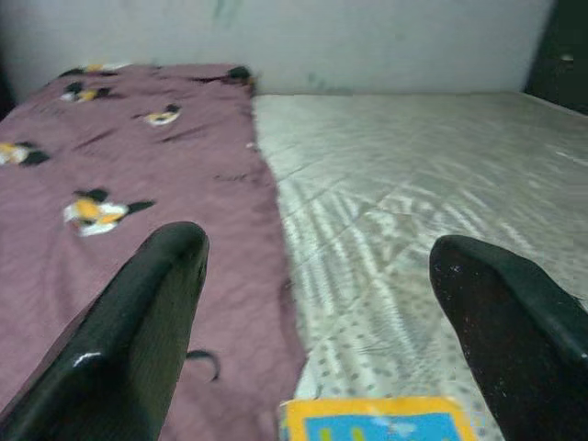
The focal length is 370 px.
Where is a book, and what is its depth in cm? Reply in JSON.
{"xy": [419, 418], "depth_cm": 32.2}
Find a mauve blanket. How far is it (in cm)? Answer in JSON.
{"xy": [195, 167], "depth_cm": 69.5}
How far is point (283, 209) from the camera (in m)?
0.63
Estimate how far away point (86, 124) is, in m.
0.85
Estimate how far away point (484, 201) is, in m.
0.68
